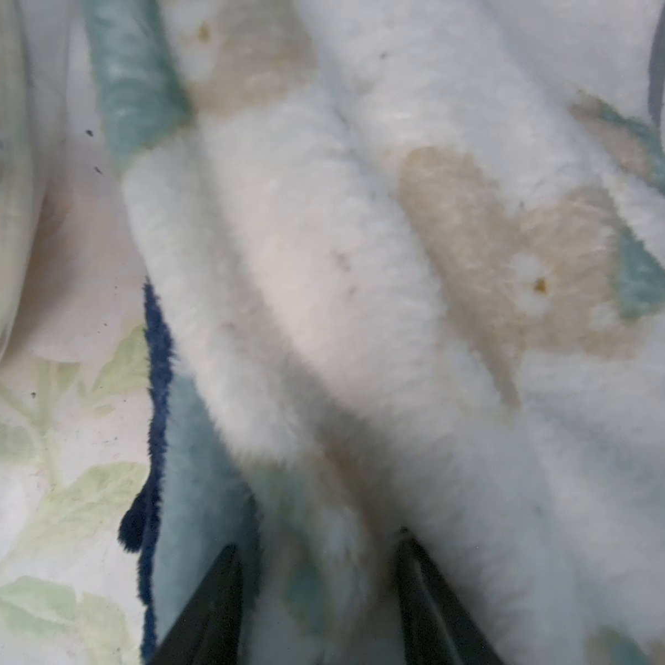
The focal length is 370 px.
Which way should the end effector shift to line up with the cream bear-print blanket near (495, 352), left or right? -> right
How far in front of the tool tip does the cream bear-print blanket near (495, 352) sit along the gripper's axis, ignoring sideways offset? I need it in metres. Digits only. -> 0.026
